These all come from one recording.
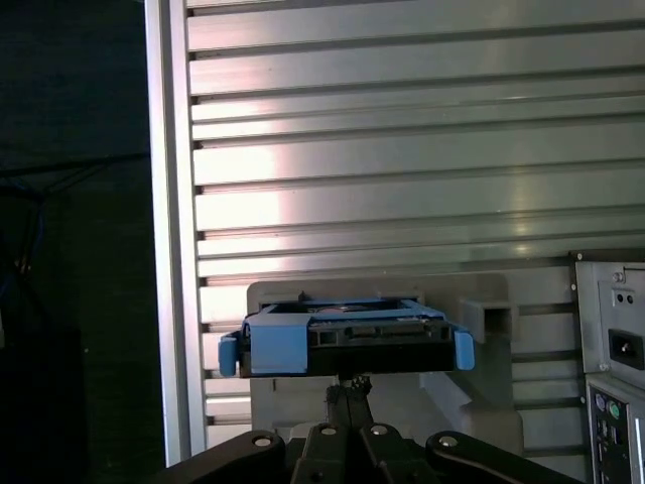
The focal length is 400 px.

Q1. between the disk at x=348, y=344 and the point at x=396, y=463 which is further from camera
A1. The disk at x=348, y=344.

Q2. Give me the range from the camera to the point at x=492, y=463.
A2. 98 mm.

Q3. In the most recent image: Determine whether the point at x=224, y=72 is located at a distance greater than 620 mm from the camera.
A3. No.

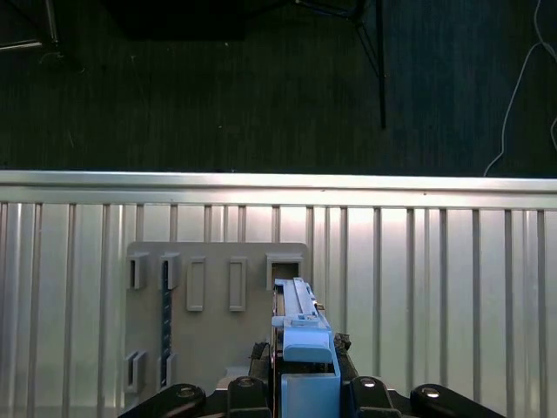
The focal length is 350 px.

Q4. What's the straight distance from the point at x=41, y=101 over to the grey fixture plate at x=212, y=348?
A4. 1275 mm.

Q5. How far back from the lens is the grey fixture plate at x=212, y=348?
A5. 386 mm.

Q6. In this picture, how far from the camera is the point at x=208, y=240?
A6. 399 mm.

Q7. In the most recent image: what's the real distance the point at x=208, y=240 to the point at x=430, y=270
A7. 263 mm.

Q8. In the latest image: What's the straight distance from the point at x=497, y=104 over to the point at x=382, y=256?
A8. 1194 mm.

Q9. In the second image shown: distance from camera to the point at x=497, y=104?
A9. 1266 mm.

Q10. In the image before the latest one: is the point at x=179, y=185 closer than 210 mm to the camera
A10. No.

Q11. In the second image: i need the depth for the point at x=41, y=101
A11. 1227 mm.

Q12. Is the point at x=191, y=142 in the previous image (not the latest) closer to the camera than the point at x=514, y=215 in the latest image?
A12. Yes.

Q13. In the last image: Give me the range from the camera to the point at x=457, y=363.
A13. 401 mm.

